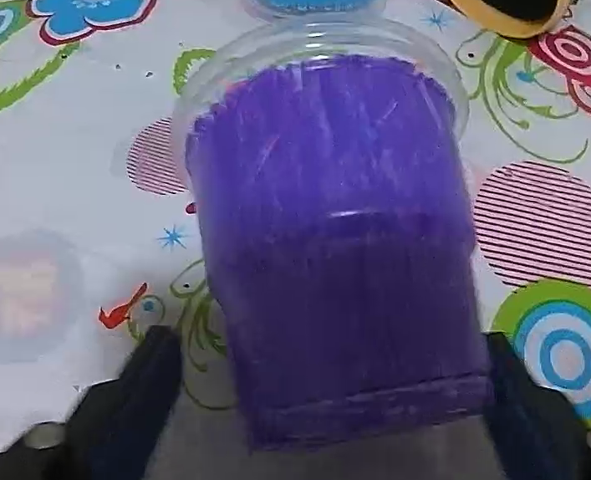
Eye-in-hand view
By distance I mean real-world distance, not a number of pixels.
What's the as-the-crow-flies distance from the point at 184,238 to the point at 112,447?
8.8 cm
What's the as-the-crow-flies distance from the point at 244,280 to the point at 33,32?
22.1 cm
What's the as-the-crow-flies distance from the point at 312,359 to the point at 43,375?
9.1 cm
